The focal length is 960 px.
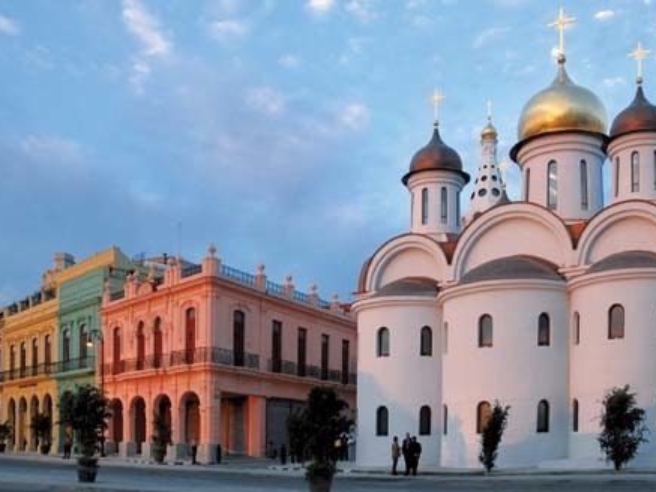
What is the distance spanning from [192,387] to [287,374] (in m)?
5.44

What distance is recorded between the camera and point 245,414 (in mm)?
46793

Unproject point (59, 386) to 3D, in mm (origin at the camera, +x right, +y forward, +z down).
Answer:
(-15365, 55251, 8031)

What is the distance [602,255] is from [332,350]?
2074 cm

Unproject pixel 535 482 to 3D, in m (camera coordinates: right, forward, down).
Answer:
(5.47, 25.13, 6.24)

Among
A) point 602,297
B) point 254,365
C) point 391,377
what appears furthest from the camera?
point 254,365

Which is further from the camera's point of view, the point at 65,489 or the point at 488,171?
the point at 488,171

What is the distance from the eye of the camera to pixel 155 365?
47.1 m

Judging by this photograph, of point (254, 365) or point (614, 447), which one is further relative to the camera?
point (254, 365)

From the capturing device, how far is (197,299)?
44.7 m

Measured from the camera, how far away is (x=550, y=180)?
4031 centimetres

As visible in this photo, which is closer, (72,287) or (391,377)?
(391,377)

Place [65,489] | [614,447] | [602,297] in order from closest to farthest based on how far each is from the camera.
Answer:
[65,489], [614,447], [602,297]

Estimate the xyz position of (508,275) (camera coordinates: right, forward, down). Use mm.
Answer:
(6408, 33891, 1042)

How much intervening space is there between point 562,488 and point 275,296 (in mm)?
26778

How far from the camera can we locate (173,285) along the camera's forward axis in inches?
1824

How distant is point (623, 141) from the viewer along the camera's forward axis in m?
37.9

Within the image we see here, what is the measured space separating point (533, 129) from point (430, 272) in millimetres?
7548

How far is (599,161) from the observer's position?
40338mm

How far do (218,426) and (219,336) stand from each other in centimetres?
410

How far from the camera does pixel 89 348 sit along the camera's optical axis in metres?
52.7

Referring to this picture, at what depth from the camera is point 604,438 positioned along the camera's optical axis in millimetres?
27731

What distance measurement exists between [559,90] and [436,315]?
11.2 m
